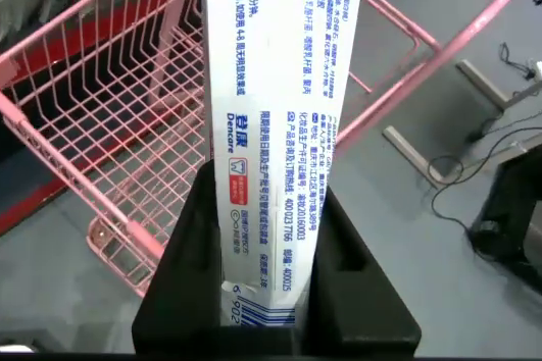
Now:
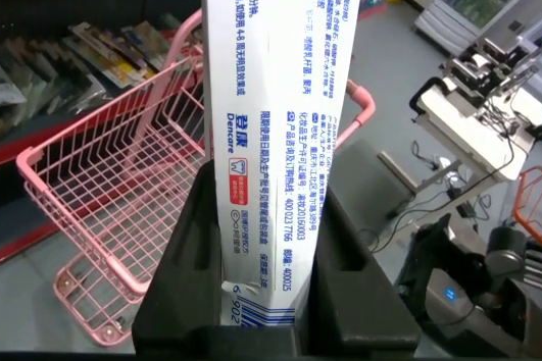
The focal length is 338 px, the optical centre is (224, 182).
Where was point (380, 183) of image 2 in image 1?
[458, 100]
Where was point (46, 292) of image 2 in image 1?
[81, 244]
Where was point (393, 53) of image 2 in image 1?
out of view
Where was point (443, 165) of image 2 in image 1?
[541, 72]
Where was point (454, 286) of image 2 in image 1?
out of view
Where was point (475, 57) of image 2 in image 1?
out of view
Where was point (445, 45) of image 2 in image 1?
out of view
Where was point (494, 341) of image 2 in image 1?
out of view
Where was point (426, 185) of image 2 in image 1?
[519, 98]
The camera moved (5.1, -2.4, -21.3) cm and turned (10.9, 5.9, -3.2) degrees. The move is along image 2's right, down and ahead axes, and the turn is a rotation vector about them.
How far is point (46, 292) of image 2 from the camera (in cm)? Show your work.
In image 1: (81, 244)
Lens distortion: small
Without the rotation = (81, 244) rotated by (-10.9, -5.9, 3.2) degrees = (23, 309)
Disparity in x = 23 - 46 = -23 px
Pixels from centre = 23 - 224 = -201 px
Depth = (focal length * move right - pixels from centre * move ahead) / disparity = (338 * 5.1 - (-201) * (-21.3)) / (-23) = (1723.8 - 4281.3) / (-23) = -2557.5 / (-23) = 111.2 cm
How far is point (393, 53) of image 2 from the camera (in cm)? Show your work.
In image 1: out of view, so can't triangulate
Depth by eye ≈ 287.7 cm
